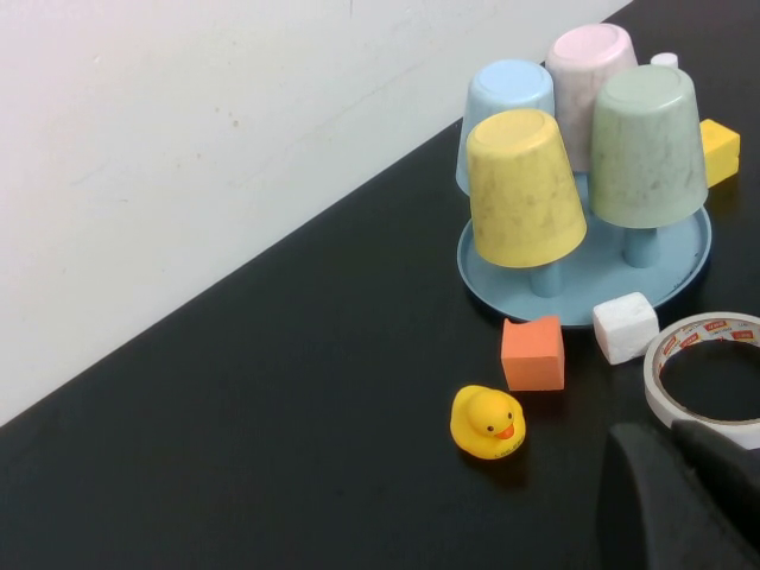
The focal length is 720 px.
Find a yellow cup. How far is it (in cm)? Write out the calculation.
Position in the image: (529, 222)
Edges: (500, 113), (538, 265)
Apparent size = sqrt((538 - 500)^2 + (265 - 113)^2) = 157 px
Real size: about 10.8 cm
Depth = focal length * real size / apparent size = 720 * 10.8 / 157 = 49.5 cm
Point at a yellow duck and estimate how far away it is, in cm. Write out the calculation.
Position in the image: (487, 416)
Edges: (450, 422), (524, 422)
Apparent size = 524 - 450 = 74 px
Real size: about 4.8 cm
Depth = focal length * real size / apparent size = 720 * 4.8 / 74 = 46.7 cm
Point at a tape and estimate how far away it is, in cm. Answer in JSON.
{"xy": [734, 327], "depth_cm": 49.3}
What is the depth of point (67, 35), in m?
0.544
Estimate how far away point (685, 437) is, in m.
0.108
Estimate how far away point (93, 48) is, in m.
0.559
